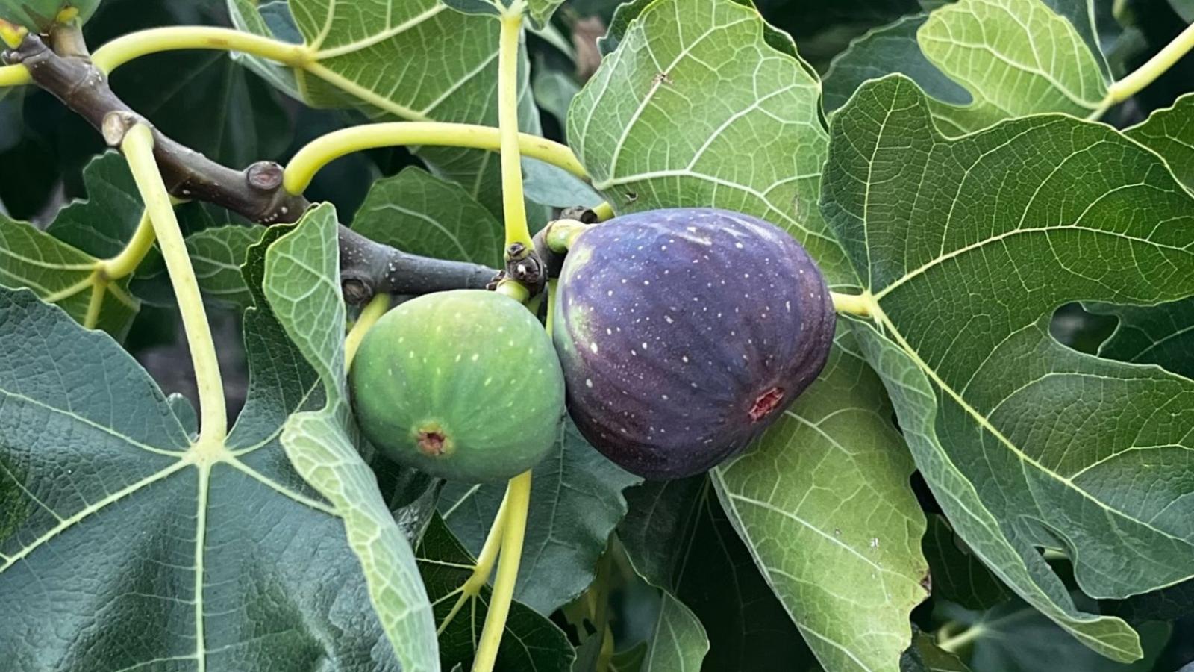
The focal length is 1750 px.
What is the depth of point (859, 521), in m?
0.34
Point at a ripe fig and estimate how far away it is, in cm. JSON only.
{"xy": [686, 335], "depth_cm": 30.4}
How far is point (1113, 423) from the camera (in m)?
0.34
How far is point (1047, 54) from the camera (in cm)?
37.9
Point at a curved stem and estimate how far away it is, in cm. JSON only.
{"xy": [180, 284], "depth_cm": 31.9}
